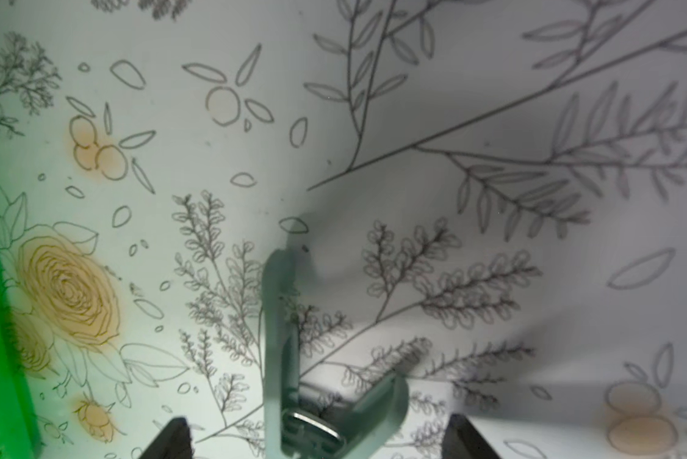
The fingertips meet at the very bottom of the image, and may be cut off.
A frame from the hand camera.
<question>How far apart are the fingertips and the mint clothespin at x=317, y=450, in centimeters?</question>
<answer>2.4</answer>
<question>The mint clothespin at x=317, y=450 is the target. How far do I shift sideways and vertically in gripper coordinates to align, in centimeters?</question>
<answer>right: 0.1, down: 2.1</answer>
